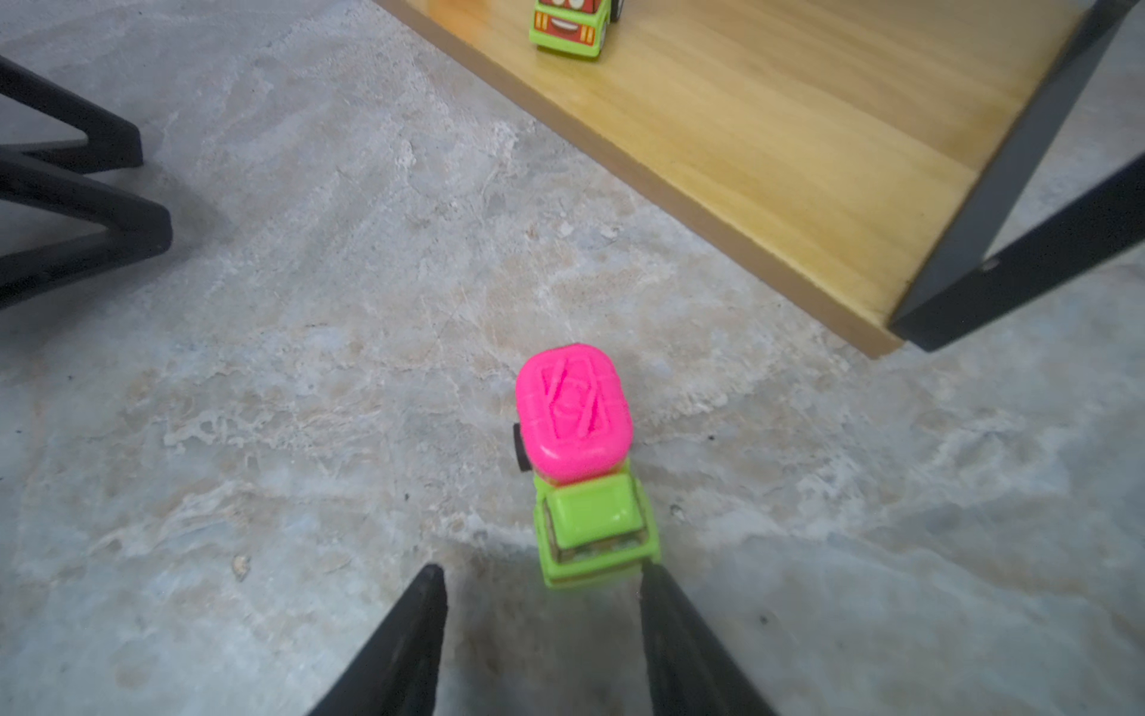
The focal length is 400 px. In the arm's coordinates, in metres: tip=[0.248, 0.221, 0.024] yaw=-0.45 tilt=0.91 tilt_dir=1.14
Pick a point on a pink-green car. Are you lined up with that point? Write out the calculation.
Pink-green car: pixel (582, 472)
Going straight down, the gripper lands at: (538, 583)
Offset right in the image ≈ 0.010 m
Offset up in the image ≈ 0.021 m
Image right, in the arm's axes = (cos(yaw), sin(yaw)) = (cos(-0.45), sin(-0.45)) = (0.900, -0.435)
Image up, in the arm's axes = (-sin(yaw), cos(yaw)) = (0.435, 0.900)
Move = offset right × image right + offset up × image up = 0.010 × (0.900, -0.435) + 0.021 × (0.435, 0.900) = (0.018, 0.015) m
New position = tip + move = (0.248, 0.221) + (0.018, 0.015) = (0.266, 0.236) m
Length of the move = √(0.018² + 0.015²) = 0.023 m
Lined up (within 0.02 m)? 0.023 ≥ 0.02, so no
